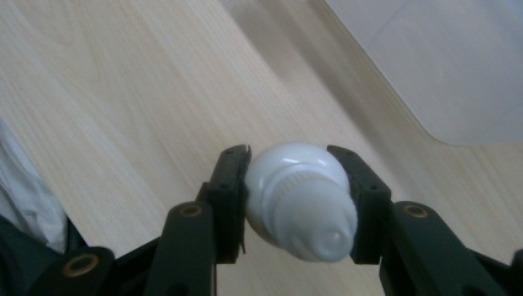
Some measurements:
Query: depth from camera for the white bottle
In centimetres, please. A rough figure will do. Digits only.
Result: 6
Query: What's the grasp width for the white bottle? In centimetres, please. A rough figure will do. Digits only.
Result: 3
